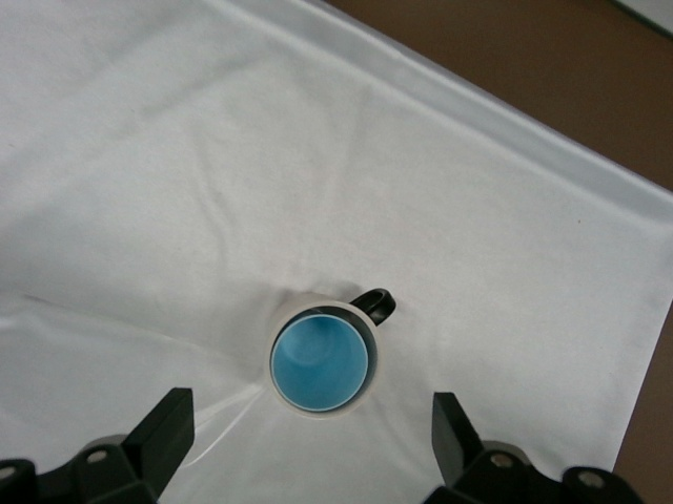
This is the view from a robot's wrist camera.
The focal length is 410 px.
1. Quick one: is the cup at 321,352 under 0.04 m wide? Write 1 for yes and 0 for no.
0
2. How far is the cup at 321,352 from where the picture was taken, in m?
Seen from the camera, the cup at 321,352 lies at a depth of 0.36 m.
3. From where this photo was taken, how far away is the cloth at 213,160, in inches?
From where the picture was taken, the cloth at 213,160 is about 14 in away.
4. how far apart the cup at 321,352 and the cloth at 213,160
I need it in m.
As the crow flies, the cup at 321,352 to the cloth at 213,160 is 0.20 m.
